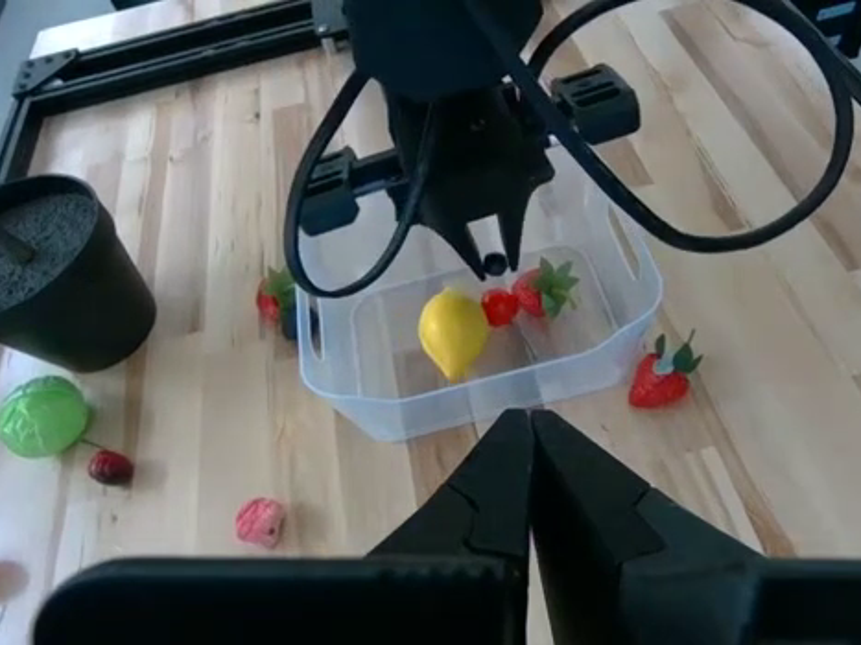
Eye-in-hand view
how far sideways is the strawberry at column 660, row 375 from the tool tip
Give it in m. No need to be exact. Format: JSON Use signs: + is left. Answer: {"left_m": -0.09}
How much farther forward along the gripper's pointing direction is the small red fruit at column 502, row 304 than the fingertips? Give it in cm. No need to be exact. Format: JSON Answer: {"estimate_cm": 28}
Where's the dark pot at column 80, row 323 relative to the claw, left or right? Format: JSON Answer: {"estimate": "left"}
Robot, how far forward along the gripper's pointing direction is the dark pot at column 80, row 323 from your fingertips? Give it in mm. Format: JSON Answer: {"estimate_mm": 266}
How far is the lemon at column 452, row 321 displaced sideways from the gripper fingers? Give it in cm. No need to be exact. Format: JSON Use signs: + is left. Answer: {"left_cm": 3}
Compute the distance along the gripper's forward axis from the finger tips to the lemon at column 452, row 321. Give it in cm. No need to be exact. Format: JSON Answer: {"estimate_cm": 24}
